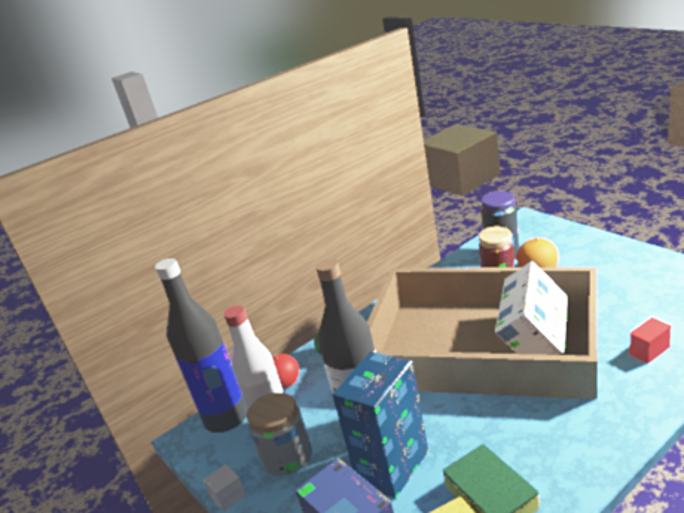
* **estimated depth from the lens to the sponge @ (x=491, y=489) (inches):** 33.9
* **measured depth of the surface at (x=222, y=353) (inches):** 42.2
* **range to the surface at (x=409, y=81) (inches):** 66.7
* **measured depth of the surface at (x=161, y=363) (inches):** 58.8
